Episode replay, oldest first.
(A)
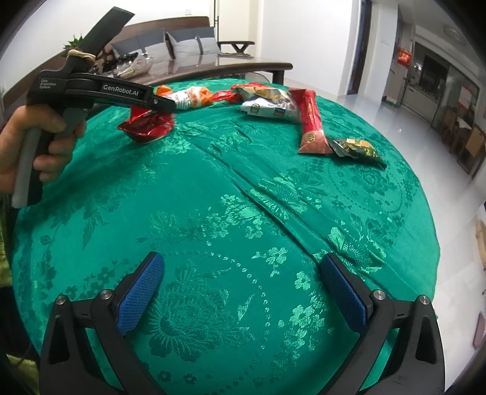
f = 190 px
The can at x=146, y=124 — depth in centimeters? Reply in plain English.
Approximately 19.8 cm.

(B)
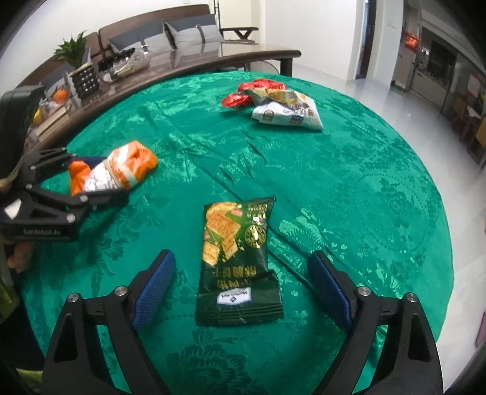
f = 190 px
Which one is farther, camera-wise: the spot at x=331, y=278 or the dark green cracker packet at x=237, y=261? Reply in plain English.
The dark green cracker packet at x=237, y=261 is more distant.

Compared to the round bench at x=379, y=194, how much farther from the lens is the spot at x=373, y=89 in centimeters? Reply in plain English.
Roughly 164.3 cm.

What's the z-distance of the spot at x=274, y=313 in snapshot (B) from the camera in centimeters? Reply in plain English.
The camera is 9.4 cm from the spot at x=274, y=313 in snapshot (B).

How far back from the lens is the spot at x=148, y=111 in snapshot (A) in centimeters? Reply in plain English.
Roughly 19.2 cm from the viewpoint.

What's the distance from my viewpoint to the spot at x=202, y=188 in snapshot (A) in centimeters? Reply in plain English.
I'd say 15.8 cm.

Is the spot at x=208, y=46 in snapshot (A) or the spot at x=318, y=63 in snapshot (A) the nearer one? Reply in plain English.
The spot at x=208, y=46 in snapshot (A), I think.

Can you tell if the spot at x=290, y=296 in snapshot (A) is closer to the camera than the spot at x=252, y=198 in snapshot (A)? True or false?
true

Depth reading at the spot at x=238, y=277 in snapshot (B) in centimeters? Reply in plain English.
Around 10.8 cm.

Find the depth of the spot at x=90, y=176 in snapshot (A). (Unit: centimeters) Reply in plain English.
It's about 17.2 cm away.

